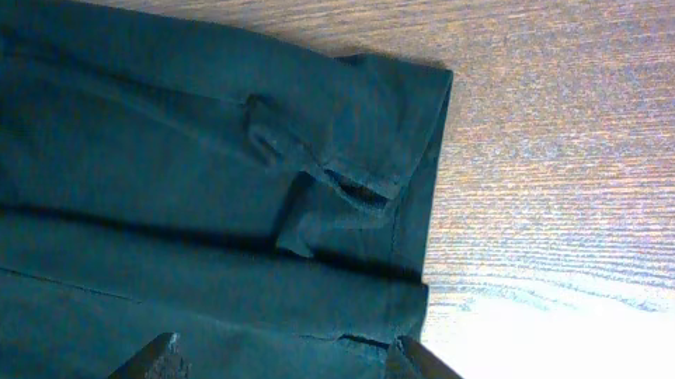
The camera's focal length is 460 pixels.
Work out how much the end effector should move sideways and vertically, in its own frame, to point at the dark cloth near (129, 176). 109 mm to the left, 51 mm down
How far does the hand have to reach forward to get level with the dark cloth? 220 mm
